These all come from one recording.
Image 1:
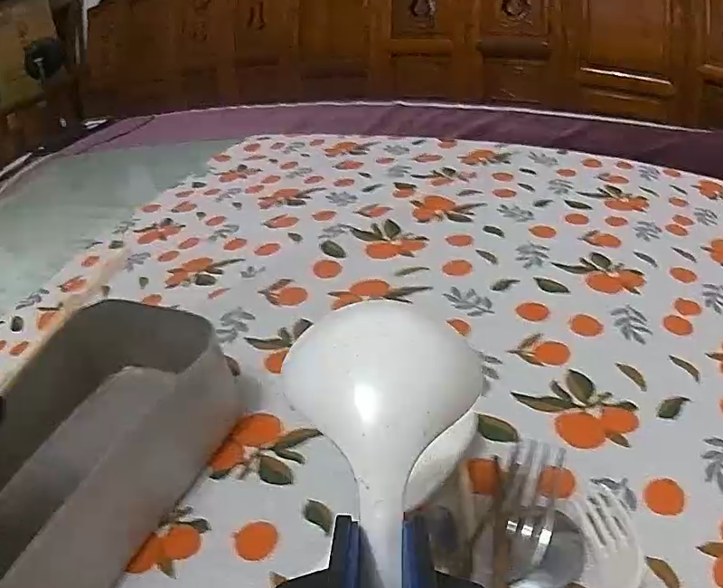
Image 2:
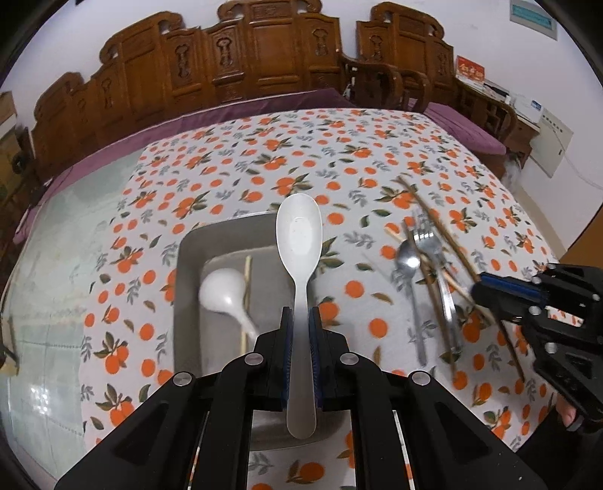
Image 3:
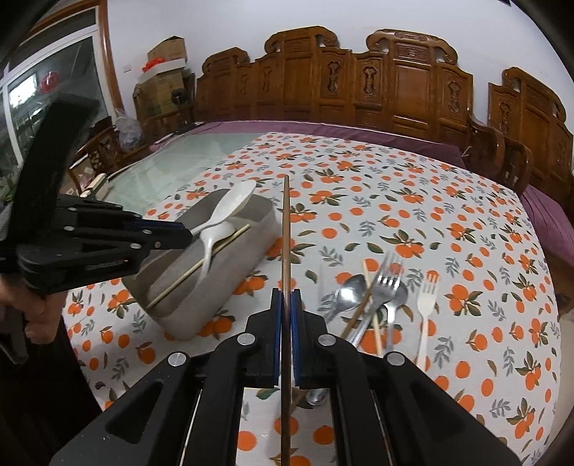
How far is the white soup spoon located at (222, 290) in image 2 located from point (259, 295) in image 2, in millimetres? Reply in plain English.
Best guess: 39 millimetres.
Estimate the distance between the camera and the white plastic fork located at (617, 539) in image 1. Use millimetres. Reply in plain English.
It's roughly 200 millimetres from the lens.
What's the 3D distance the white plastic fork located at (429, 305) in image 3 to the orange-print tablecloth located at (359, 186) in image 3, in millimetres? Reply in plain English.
About 261 millimetres, straight-line.
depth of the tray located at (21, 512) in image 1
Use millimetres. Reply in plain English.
That's 251 millimetres.
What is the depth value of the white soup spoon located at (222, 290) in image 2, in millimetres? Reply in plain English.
Its depth is about 214 millimetres.
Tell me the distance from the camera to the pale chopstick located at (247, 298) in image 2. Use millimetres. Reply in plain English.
The depth is 232 millimetres.
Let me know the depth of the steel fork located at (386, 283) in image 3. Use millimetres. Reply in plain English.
That's 222 millimetres.
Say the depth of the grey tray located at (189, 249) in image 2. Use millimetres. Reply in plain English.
I'd estimate 222 millimetres.
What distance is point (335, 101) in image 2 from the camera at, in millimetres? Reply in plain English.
Approximately 864 millimetres.
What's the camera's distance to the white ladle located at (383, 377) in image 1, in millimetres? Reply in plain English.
Estimated at 135 millimetres.
